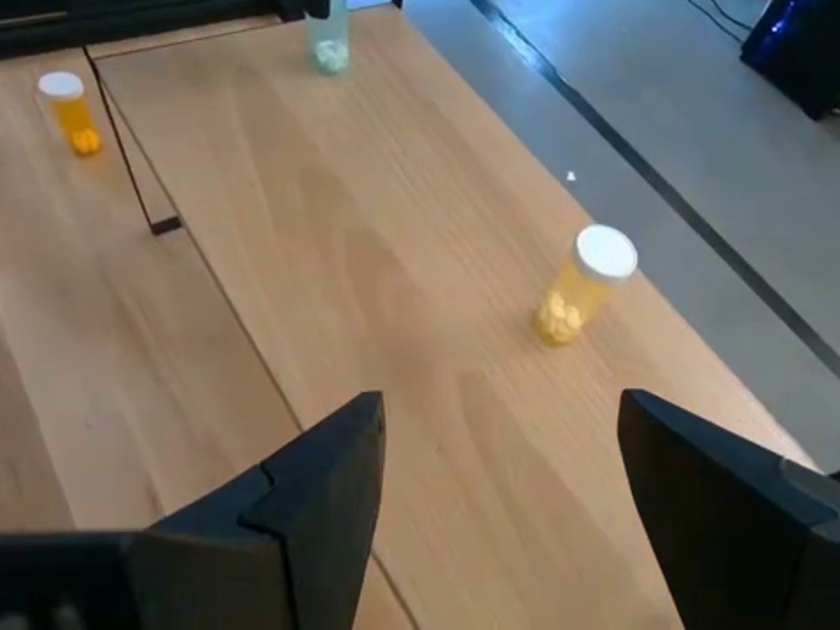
For the yellow bottle, the width is 23 mm.
